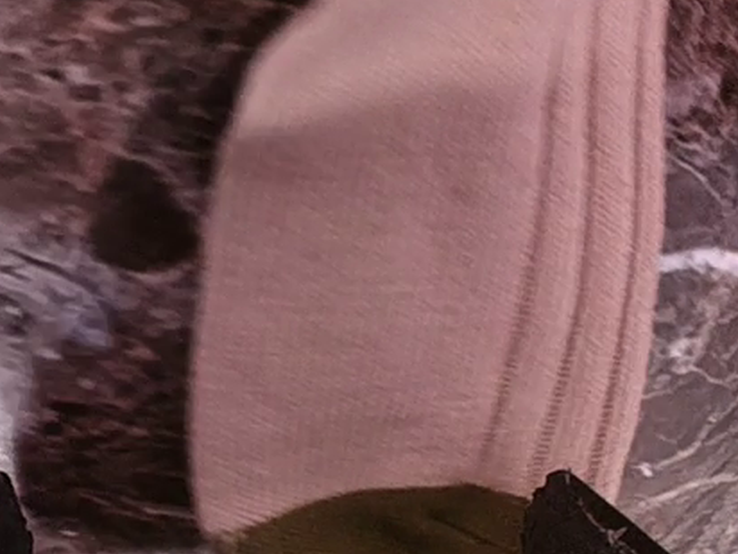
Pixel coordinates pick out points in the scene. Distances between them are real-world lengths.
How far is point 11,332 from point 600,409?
4.03 inches

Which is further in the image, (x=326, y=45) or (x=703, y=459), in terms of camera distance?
(x=703, y=459)

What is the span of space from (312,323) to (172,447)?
0.032 metres

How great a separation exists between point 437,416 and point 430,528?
0.070ft

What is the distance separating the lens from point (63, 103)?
7.9cm

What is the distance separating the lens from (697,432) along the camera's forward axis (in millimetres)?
127

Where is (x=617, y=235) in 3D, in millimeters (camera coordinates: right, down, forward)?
(43, -6, 100)

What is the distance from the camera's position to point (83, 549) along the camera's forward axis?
0.317ft

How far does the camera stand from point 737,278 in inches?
4.67

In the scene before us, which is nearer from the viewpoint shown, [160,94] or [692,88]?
[160,94]

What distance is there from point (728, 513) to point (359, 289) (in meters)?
0.125

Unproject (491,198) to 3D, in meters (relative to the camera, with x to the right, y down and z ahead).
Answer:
(0.019, -0.012, 0.093)

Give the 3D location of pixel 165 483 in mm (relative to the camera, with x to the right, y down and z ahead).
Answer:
(-34, 36, 97)

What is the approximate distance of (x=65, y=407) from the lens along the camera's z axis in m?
0.090

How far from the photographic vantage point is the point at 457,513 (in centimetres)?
10.4

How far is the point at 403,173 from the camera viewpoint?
0.296 feet

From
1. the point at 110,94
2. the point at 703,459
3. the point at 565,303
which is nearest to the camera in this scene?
the point at 110,94

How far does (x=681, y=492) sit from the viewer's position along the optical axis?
130mm

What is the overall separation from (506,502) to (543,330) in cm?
3.3

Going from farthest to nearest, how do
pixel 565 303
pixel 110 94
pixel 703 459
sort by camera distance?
1. pixel 703 459
2. pixel 565 303
3. pixel 110 94

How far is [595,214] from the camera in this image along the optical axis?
9.8cm

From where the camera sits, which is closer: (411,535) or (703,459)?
(411,535)
